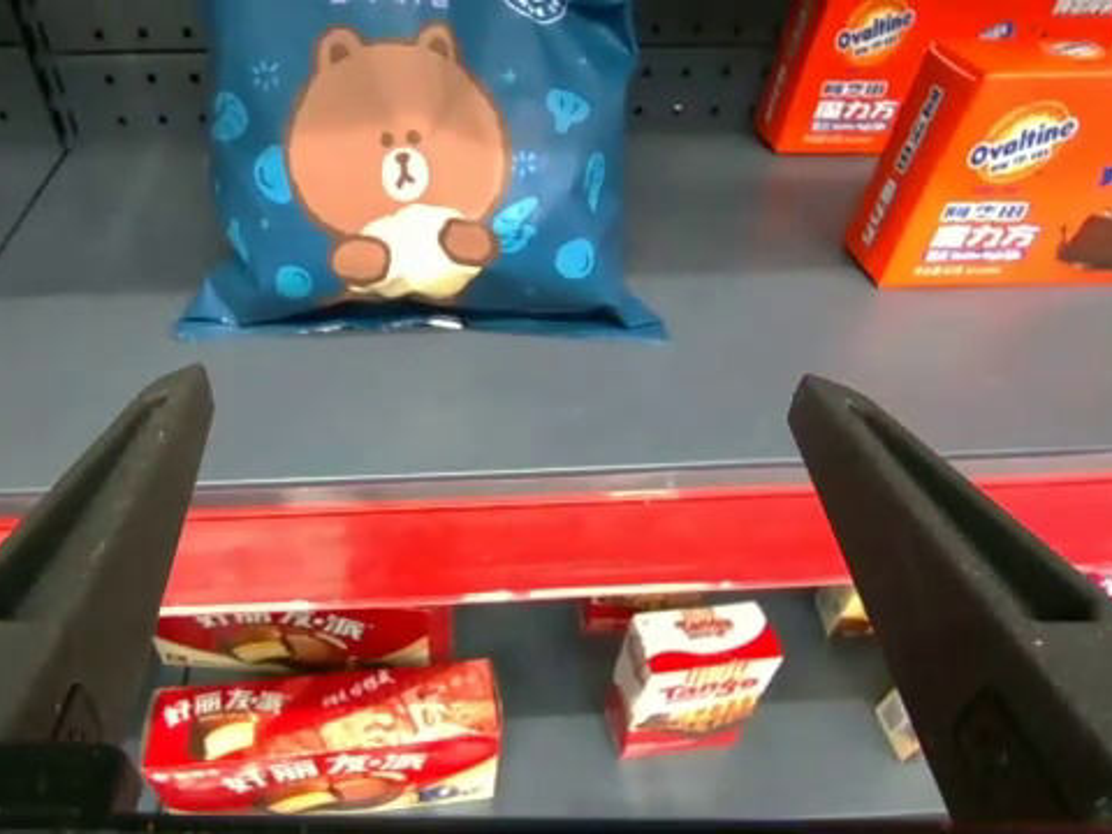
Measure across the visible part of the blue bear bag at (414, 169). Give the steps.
Actual size ≈ 16.8 cm
Opposite edges: (211, 169), (622, 169)
Apparent size = 622 − 211 = 411 px
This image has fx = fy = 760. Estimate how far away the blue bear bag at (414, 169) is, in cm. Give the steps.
Depth = focal length × actual size / apparent size = 760 × 16.8 / 411 = 31.1 cm
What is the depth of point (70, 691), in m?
0.076
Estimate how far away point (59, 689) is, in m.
0.074
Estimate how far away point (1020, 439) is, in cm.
28.8
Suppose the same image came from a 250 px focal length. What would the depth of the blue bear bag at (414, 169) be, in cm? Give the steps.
Depth = focal length × actual size / apparent size = 250 × 16.8 / 411 = 10.2 cm
